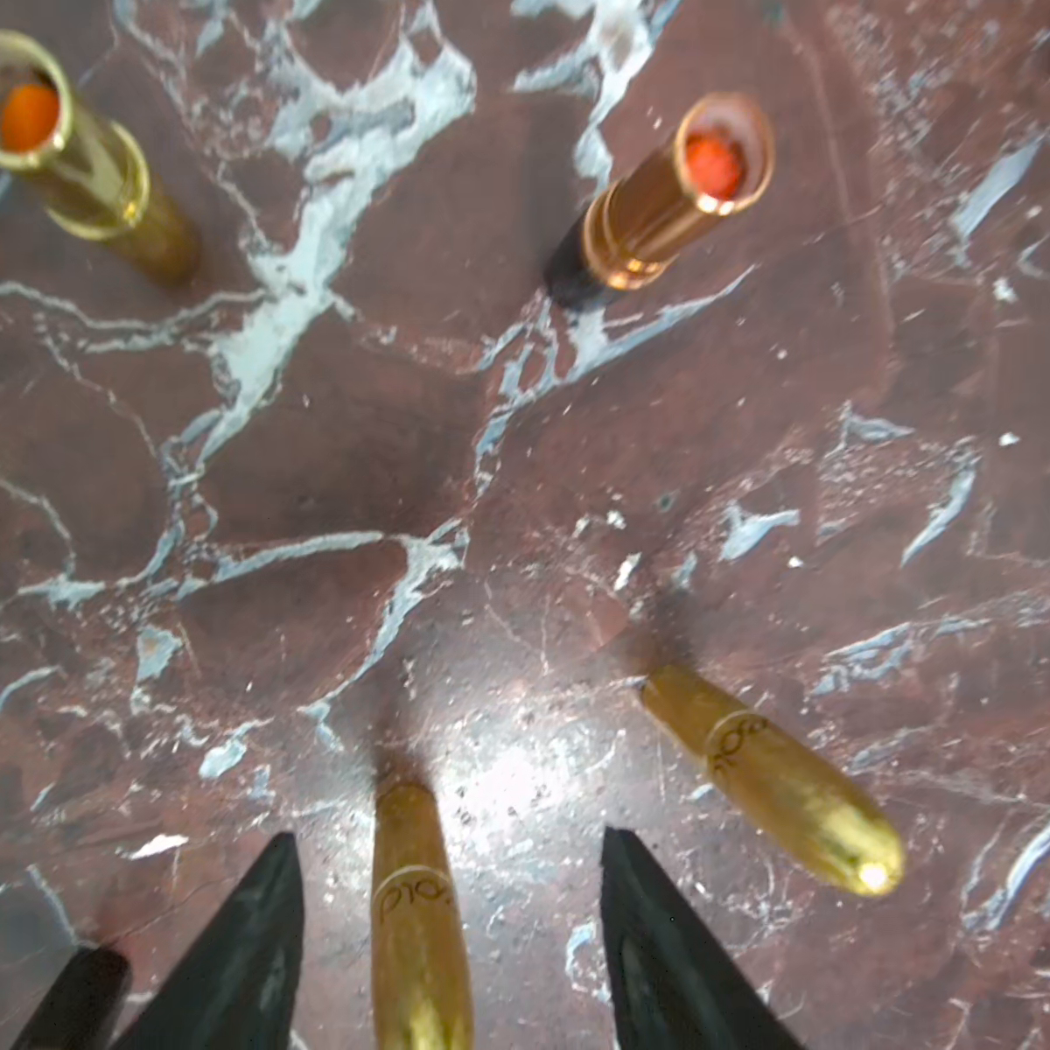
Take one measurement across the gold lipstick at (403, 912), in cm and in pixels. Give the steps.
True size ≈ 1.9 cm
Opposite edges: (371, 913), (459, 912)
Size in pixels = √((459 − 371)² + (913 − 912)²) = 88 px
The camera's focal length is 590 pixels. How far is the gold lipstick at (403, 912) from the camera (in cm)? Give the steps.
Depth = focal length × true size / size in pixels = 590 × 1.9 / 88 = 12.7 cm
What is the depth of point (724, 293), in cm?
16.0
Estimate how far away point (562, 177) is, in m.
0.151
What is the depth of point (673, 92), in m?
0.152
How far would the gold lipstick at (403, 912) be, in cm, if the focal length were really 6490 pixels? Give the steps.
Depth = focal length × true size / size in pixels = 6490 × 1.9 / 88 = 140.1 cm
